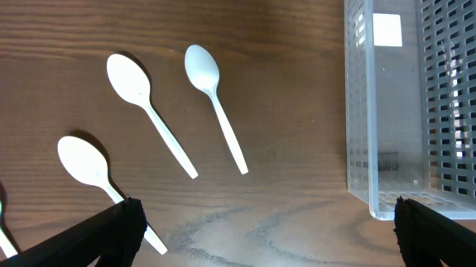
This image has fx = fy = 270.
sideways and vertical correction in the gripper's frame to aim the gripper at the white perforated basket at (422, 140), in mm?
Right: 201mm, down: 105mm
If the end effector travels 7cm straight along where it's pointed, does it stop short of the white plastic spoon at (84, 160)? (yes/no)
Yes
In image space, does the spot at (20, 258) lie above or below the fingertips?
Below
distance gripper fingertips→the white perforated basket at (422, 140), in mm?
Around 321mm
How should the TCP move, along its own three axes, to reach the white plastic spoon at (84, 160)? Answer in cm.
Left: 20.2cm, down: 9.9cm, forward: 17.2cm
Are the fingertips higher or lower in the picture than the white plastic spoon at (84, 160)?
Lower
